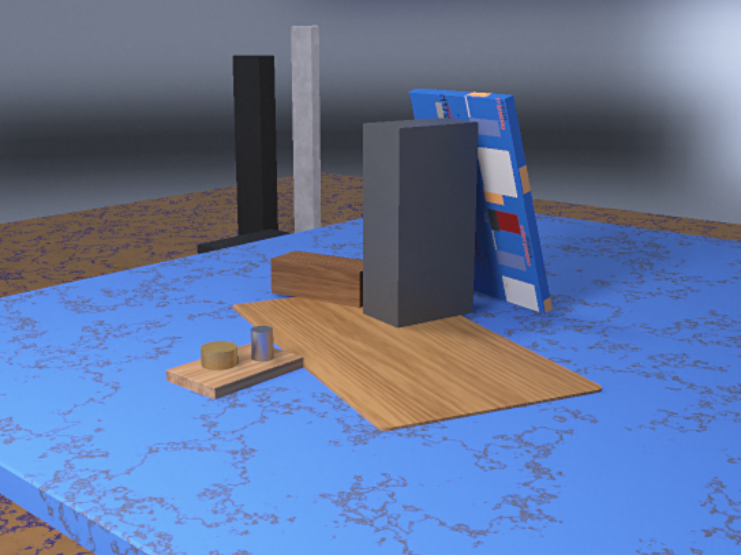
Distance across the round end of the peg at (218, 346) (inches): 1.3 in
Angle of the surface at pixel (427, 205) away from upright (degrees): 0 deg
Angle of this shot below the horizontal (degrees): 14 deg
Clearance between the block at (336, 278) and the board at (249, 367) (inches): 6.8 in
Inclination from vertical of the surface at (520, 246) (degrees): 16 deg
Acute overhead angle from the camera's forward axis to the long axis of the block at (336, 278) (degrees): 59 deg
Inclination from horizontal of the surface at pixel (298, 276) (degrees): 90 deg
